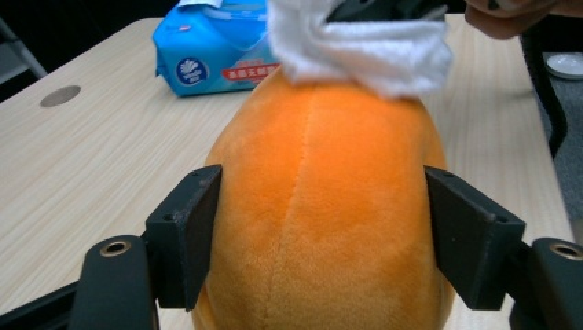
Operator: At what distance from the camera does the wipe located at x=358, y=47 appear? Report lengths in cm.
Robot: The estimated depth of the wipe located at x=358, y=47 from the camera is 8.9 centimeters.
Operator: At what distance from the camera does the surface at x=59, y=72 appear? Report lengths in cm.
Robot: The estimated depth of the surface at x=59, y=72 from the camera is 43.6 centimeters.
Operator: At what distance from the camera does the surface at x=374, y=274 appear? Report lengths in cm.
Robot: The estimated depth of the surface at x=374, y=274 from the camera is 6.4 centimeters.
Operator: At what distance from the camera does the surface at x=296, y=106 appear? Report lengths in cm.
Robot: The estimated depth of the surface at x=296, y=106 from the camera is 8.3 centimeters.
Operator: At what distance from the camera does the surface at x=191, y=195 appear? Report lengths in cm.
Robot: The estimated depth of the surface at x=191, y=195 from the camera is 7.5 centimeters.
